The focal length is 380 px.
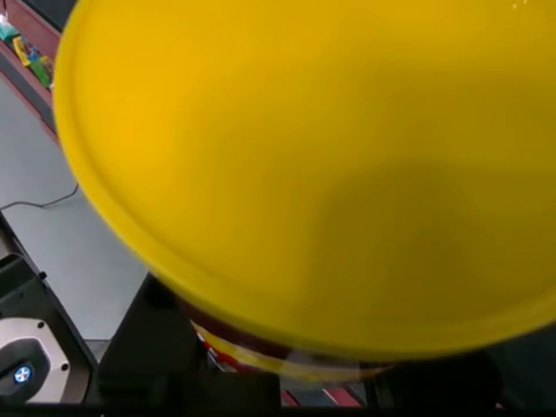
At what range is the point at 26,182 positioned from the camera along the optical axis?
140.7cm

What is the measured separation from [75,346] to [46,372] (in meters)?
0.036

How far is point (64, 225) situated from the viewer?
1339mm

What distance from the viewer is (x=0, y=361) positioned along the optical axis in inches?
15.12

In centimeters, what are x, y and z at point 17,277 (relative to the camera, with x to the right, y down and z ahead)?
(-31.2, 8.3, 42.6)

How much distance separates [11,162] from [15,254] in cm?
130.5

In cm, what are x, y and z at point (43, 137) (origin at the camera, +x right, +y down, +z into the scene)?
(-98.0, -29.7, 149.6)

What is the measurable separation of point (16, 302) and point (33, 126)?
1.411 metres

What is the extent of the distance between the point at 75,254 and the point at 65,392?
3.414ft

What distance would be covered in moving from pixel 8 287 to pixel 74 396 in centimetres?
15.7

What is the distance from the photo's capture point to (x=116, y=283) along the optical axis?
47.87 inches

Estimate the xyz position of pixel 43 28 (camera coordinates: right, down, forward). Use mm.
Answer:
(-288, -221, 439)

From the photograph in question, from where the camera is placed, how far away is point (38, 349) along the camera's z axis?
392 millimetres

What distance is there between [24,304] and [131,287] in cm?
82.8

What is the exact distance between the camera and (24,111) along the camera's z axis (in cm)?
156.2

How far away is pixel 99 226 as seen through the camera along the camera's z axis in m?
1.320

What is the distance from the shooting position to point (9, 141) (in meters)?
1.500

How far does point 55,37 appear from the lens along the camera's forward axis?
0.425 meters
